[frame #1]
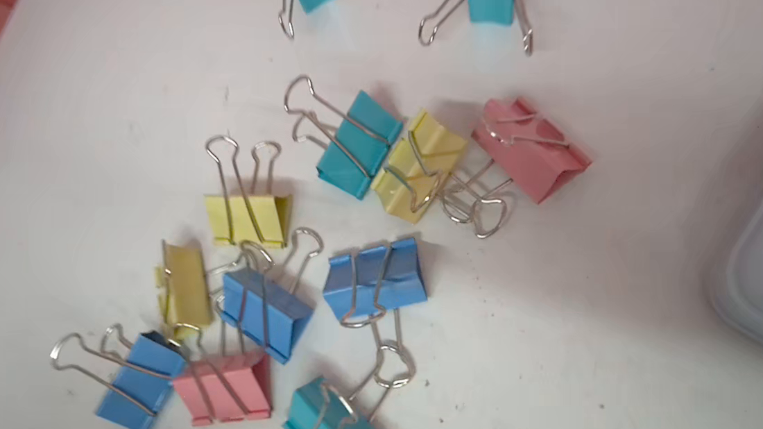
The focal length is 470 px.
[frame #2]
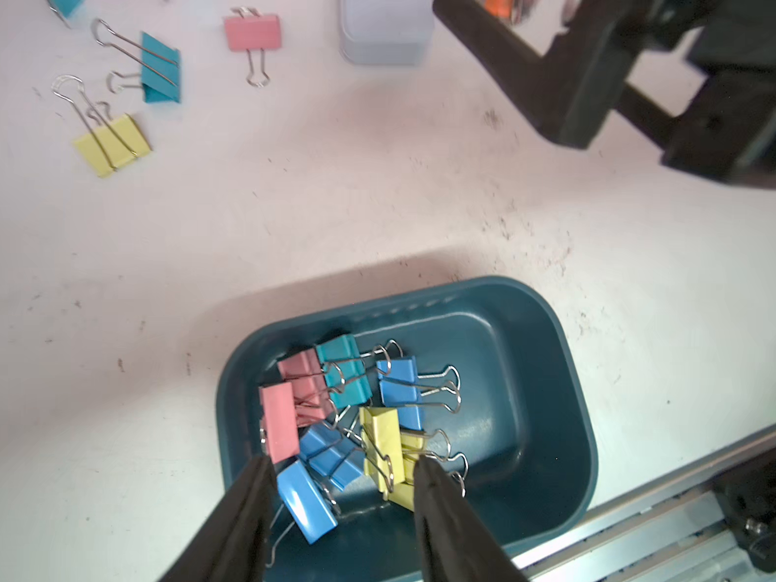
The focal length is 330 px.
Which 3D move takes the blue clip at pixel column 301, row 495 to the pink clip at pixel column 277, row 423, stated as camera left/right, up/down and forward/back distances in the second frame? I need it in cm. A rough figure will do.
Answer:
2 to the left, 4 up and 1 forward
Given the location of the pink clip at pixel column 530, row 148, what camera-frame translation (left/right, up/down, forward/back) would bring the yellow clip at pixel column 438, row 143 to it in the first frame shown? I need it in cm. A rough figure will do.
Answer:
4 to the right, 0 down and 1 back
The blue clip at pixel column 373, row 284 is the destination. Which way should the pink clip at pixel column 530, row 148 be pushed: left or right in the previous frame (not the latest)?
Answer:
left
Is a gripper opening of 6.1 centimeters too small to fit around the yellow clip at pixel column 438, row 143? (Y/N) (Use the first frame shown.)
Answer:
N.
